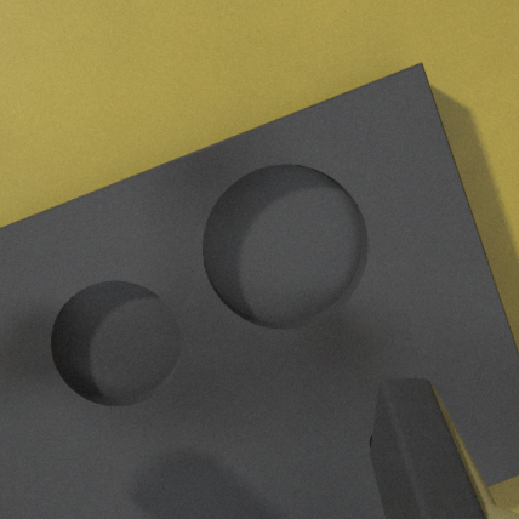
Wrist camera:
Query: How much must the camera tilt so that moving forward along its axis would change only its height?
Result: 10°
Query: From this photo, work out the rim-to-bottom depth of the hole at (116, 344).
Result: 0.2 inches
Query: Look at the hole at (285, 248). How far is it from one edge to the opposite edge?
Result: 1.4 inches
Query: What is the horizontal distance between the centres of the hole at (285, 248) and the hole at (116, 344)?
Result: 1.6 inches
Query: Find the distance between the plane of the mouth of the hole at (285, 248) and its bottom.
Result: 0.2 inches
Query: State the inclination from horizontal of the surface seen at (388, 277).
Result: 0°
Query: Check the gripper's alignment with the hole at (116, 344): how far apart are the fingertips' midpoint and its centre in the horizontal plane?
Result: 0.6 inches
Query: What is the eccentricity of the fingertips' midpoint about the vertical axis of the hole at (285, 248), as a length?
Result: 1.4 inches
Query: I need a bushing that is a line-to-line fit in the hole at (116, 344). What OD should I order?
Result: 1.1 inches
